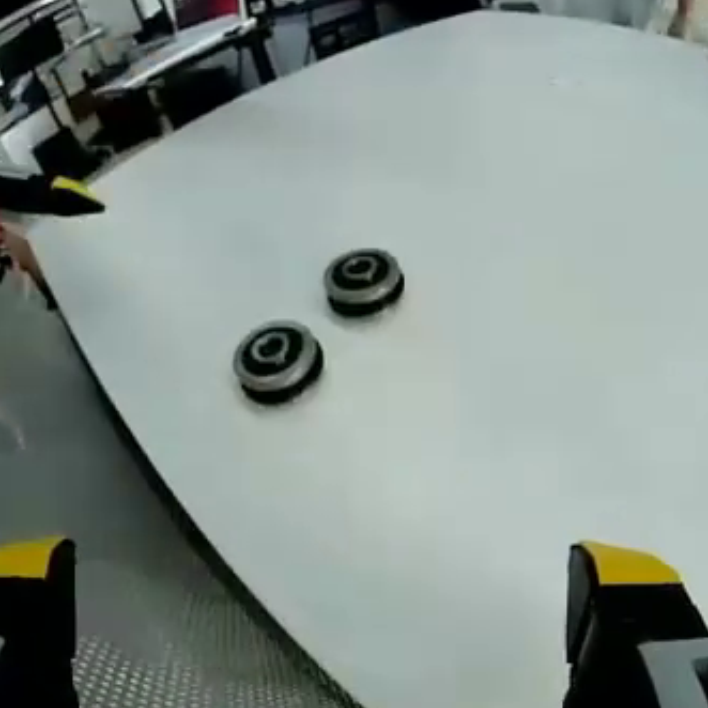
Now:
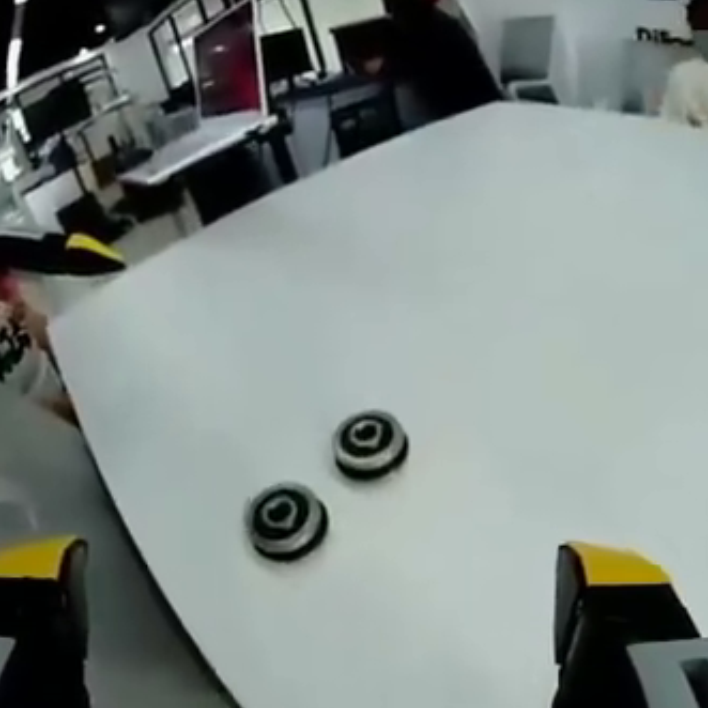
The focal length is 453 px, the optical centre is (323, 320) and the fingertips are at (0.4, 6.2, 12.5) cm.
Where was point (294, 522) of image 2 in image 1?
[286, 358]
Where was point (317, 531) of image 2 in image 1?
[311, 367]
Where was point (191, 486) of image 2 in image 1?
[176, 344]
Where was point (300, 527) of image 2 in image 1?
[293, 362]
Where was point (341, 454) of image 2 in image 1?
[333, 289]
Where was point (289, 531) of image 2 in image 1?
[281, 366]
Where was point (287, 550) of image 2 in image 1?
[278, 388]
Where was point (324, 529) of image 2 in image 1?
[318, 365]
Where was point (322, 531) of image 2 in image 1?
[316, 367]
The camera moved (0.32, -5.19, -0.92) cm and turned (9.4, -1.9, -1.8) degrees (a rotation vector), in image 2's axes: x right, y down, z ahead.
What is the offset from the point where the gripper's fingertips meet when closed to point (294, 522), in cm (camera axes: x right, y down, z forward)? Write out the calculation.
In image 1: (286, 358)
Lens distortion: too large to triangulate
Depth ≈ 21.2 cm
Right of the camera ≈ -1.5 cm
Down from the camera ≈ 10.2 cm
Offset = (right, down, depth) - fingertips = (-1.5, 10.2, 21.2) - (0.4, 6.2, 12.5) = (-1.9, 4.0, 8.7) cm
Would closing now pinch that exact spot? no
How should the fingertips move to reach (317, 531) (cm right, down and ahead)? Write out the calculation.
In image 1: (311, 367)
Lens distortion: too large to triangulate
Depth ≈ 21.2 cm
Right of the camera ≈ -0.3 cm
Down from the camera ≈ 10.7 cm
Offset = (right, down, depth) - fingertips = (-0.3, 10.7, 21.2) - (0.4, 6.2, 12.5) = (-0.7, 4.5, 8.7) cm
Would closing now pinch that exact spot? no
